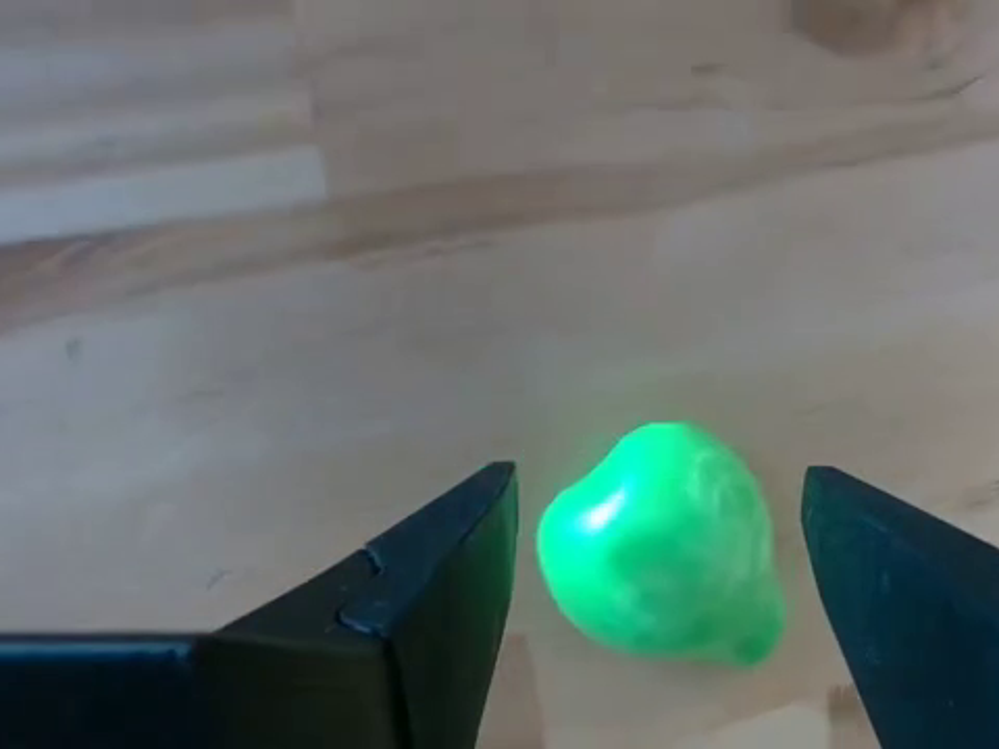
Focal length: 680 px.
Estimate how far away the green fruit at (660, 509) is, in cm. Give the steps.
Real size ≈ 4.6 cm
Edges: (660, 423), (660, 656)
Size in pixels = 656 − 423 = 233 px
Depth = focal length × real size / size in pixels = 680 × 4.6 / 233 = 13.4 cm
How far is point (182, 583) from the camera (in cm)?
12.3
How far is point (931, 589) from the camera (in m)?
0.070
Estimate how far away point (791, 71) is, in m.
0.132
